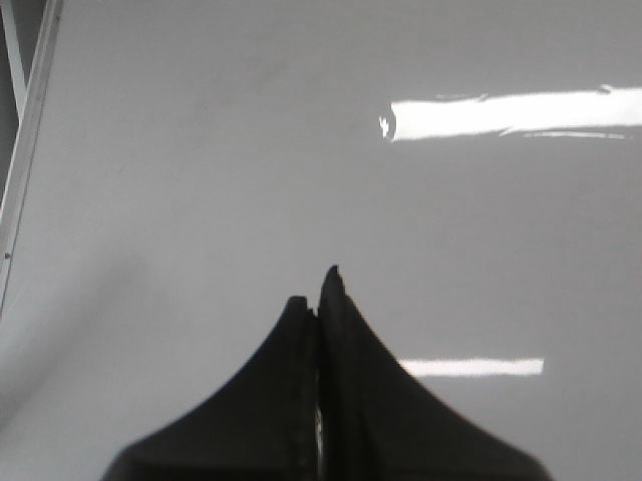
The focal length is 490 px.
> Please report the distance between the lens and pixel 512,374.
44.0 cm.
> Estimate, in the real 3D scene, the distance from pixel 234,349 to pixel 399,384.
39.5 cm.
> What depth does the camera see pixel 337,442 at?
8.1 cm.
